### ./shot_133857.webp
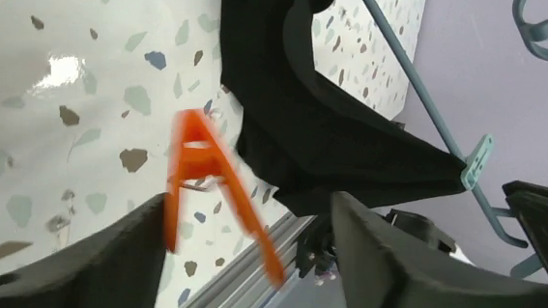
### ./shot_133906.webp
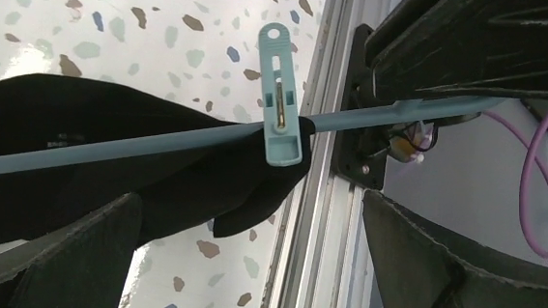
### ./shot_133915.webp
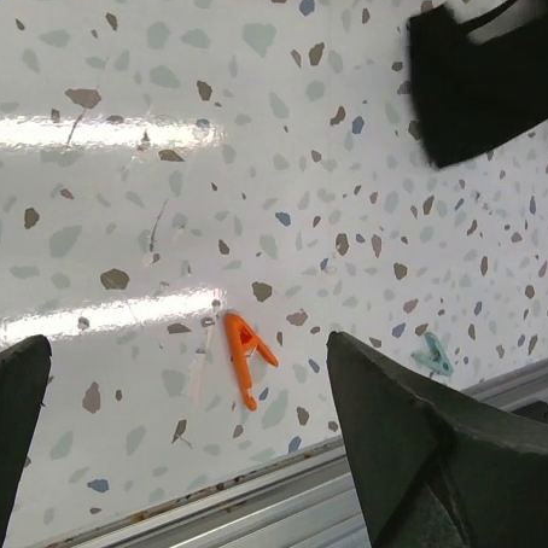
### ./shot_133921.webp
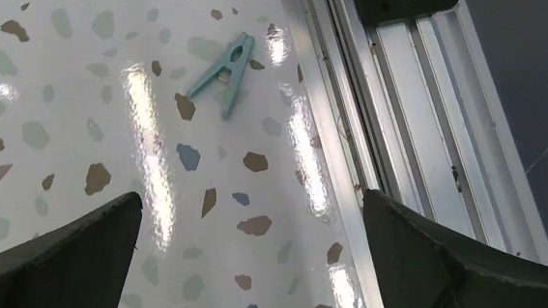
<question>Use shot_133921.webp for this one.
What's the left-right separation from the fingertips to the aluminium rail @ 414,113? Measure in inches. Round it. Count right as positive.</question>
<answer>+4</answer>
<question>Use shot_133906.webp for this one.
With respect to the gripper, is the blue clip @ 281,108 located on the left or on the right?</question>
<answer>right</answer>
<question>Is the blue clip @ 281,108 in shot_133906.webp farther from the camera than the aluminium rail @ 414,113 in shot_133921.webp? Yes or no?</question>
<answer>no</answer>
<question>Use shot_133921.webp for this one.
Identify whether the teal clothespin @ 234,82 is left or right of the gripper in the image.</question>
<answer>left</answer>
